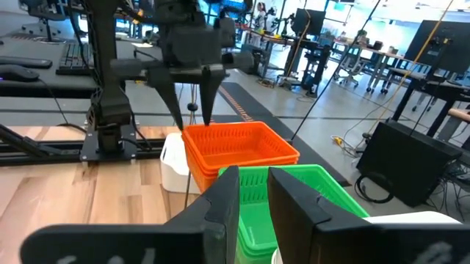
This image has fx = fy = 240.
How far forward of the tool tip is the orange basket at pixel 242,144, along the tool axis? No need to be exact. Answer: 30 cm.
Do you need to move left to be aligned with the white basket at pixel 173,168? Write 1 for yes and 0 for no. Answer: 1
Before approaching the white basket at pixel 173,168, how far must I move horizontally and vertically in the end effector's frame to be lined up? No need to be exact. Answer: Left by 14 cm, down by 19 cm.
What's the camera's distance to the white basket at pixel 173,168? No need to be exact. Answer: 51 cm.
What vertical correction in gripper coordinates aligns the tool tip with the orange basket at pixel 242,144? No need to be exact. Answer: Down by 11 cm.
